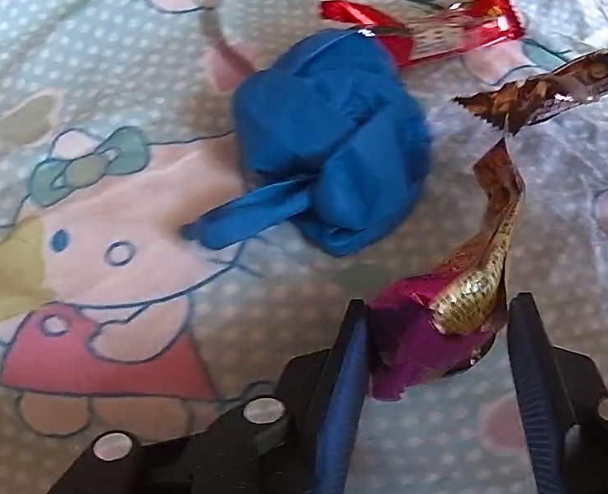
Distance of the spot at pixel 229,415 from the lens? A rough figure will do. Depth: 8 centimetres.
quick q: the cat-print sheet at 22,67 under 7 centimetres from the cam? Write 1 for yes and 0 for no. 0
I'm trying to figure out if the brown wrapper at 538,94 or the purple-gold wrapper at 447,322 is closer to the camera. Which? Pretty sure it's the purple-gold wrapper.
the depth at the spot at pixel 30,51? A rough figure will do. The camera is 17 centimetres from the spot at pixel 30,51.
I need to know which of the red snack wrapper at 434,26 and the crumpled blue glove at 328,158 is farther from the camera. The red snack wrapper is the farther one.
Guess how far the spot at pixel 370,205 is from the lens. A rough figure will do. I'd say 14 centimetres.
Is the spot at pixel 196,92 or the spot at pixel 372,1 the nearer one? The spot at pixel 196,92, I think.
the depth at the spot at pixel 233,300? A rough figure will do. It's 13 centimetres away.
